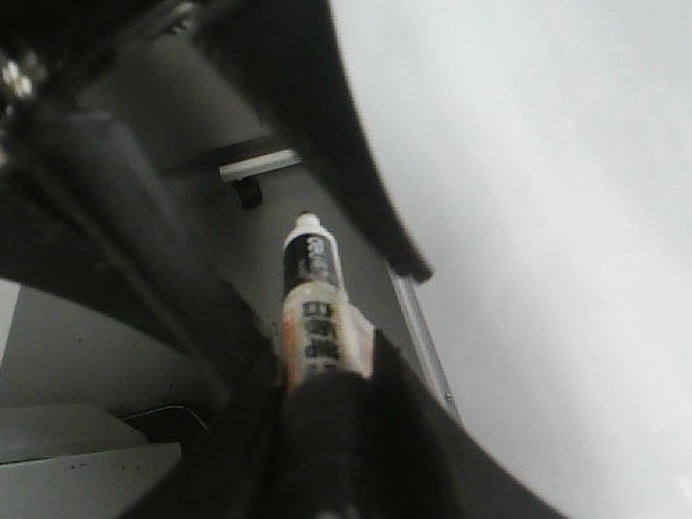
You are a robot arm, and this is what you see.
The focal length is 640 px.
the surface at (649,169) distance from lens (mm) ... 318
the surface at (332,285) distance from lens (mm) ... 138
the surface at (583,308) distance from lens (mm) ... 346
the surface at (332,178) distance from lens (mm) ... 129
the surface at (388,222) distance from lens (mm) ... 141
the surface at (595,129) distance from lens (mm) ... 337
